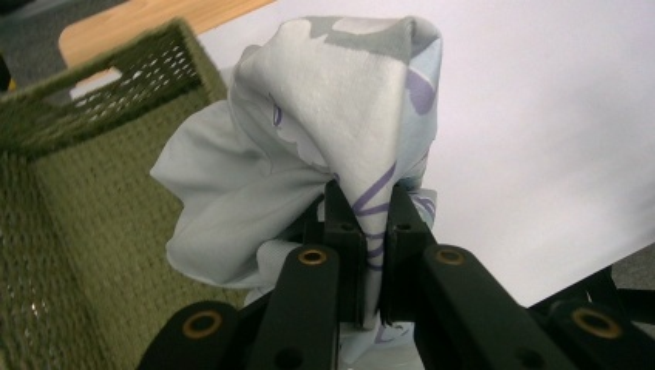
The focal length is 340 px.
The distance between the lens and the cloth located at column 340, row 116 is 89 mm.
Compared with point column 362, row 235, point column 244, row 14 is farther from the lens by 351 mm.
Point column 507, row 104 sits 434 mm from the camera.
